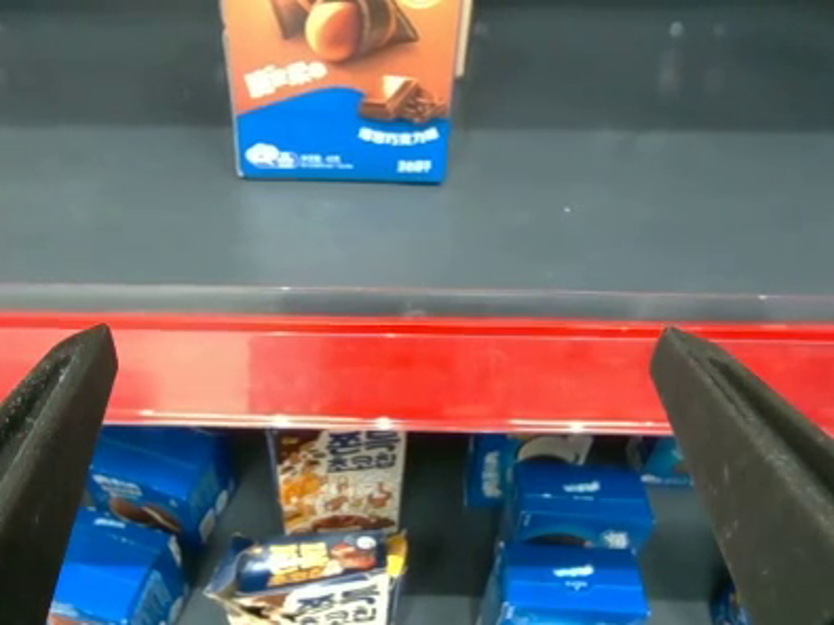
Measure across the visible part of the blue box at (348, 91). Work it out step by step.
Physical size ≈ 8.1 cm
Opposite edges: (231, 91), (452, 91)
Size in pixels = 452 − 231 = 221 px
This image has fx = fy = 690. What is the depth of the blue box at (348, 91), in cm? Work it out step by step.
Distance = focal length × physical size / size in pixels = 690 × 8.1 / 221 = 25.3 cm
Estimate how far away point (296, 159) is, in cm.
27.2
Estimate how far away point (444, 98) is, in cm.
25.2
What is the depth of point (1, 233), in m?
0.255
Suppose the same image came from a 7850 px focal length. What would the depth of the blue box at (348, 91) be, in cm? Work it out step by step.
Distance = focal length × physical size / size in pixels = 7850 × 8.1 / 221 = 287.7 cm
